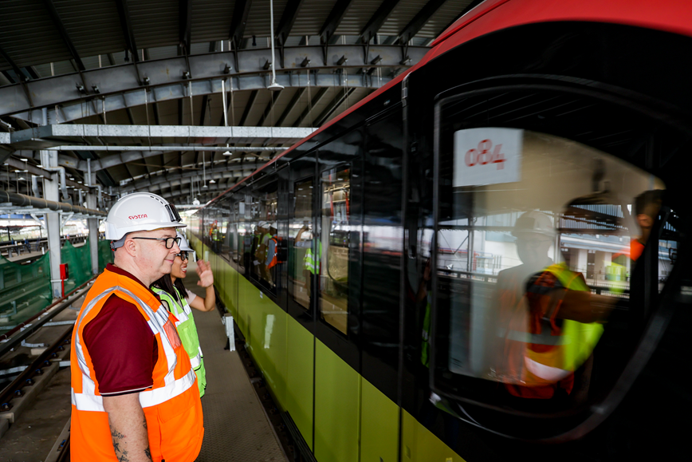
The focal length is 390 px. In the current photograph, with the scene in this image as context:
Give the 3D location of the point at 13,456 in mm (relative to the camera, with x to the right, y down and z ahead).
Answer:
(-3592, 2432, 4250)

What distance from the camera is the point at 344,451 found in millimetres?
2541

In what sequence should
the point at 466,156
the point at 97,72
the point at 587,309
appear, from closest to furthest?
1. the point at 587,309
2. the point at 466,156
3. the point at 97,72

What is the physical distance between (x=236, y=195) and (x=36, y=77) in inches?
215

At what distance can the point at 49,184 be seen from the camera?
13406mm

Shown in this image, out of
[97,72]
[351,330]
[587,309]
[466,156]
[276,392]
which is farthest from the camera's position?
[97,72]

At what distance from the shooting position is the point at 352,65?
30.0ft

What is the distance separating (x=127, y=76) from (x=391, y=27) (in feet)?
18.6

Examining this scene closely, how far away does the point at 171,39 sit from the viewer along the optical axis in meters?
7.50

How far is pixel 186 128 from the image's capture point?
24.8ft

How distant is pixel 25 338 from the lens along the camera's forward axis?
8148mm

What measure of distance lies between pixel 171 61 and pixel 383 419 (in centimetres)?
879

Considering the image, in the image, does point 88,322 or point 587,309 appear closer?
point 587,309

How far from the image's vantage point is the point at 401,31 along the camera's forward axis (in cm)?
855

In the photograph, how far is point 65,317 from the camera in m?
10.4

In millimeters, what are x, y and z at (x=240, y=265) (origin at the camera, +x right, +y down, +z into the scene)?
(-1923, 624, 7152)

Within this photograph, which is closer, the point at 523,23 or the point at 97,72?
the point at 523,23

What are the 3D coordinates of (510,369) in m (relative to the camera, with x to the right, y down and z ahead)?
(0.58, 0.49, 1.39)

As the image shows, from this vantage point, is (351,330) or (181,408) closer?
(181,408)

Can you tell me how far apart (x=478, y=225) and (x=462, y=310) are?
343 millimetres

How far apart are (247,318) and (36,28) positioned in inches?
220

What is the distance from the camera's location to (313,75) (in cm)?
1044

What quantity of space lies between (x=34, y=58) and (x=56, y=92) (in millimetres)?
1167
